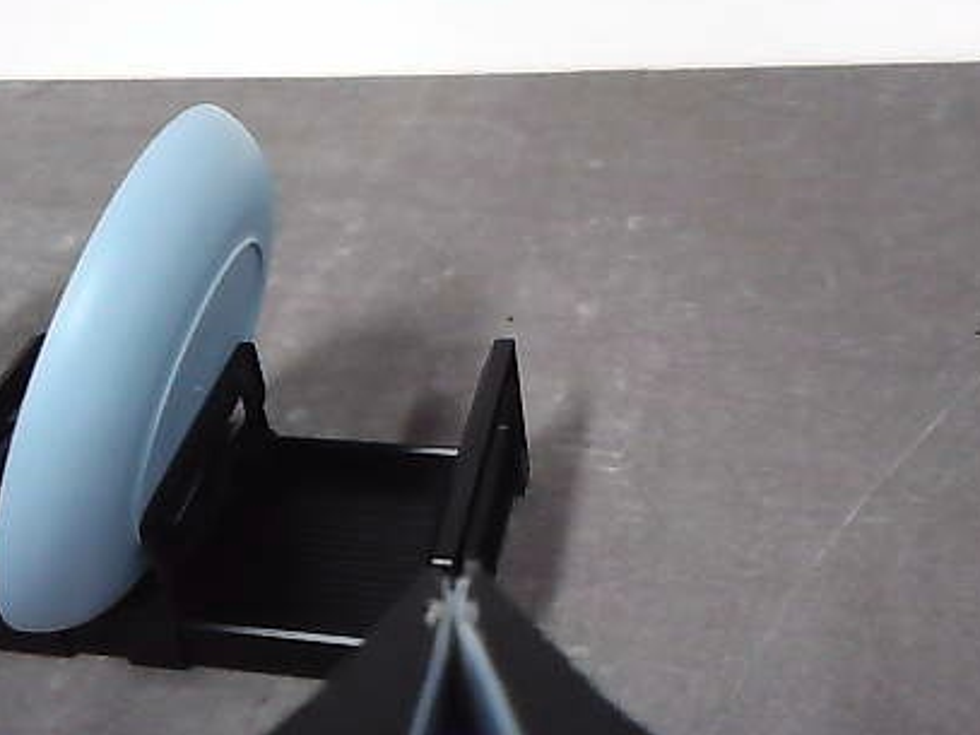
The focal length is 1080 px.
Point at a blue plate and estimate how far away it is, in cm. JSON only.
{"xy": [164, 292], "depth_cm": 32.3}
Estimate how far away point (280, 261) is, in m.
0.64
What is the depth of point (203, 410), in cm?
42.2
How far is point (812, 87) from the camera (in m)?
0.72
